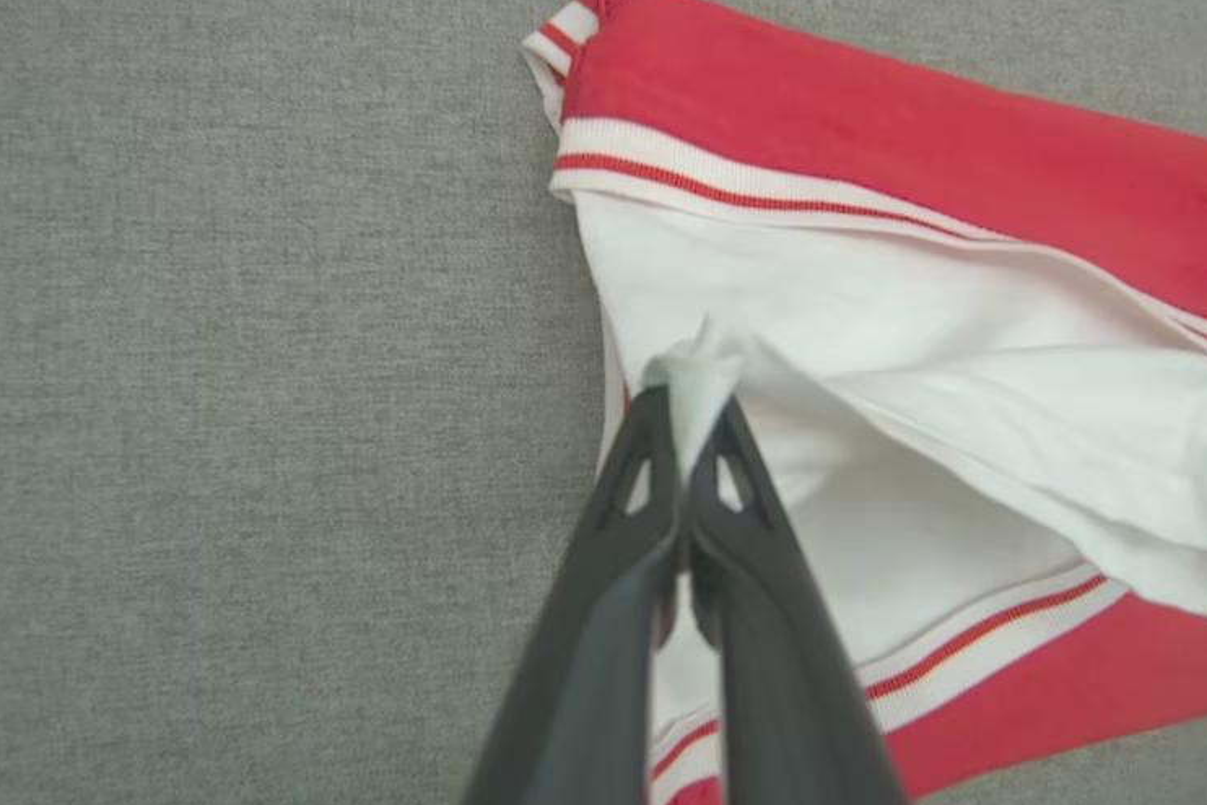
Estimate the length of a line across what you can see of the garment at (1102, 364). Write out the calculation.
Physical size ≈ 17.7 cm
Opposite edges: (1033, 757), (1144, 126)
Apparent size = √((1144 − 1033)² + (757 − 126)²) = 641 px
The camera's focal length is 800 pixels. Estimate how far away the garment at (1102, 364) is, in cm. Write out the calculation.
Distance = focal length × physical size / apparent size = 800 × 17.7 / 641 = 22.1 cm
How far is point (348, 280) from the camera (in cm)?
17.6
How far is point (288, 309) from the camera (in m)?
0.172
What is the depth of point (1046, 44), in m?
0.232
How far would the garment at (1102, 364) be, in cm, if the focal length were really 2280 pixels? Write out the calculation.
Distance = focal length × physical size / apparent size = 2280 × 17.7 / 641 = 63.0 cm
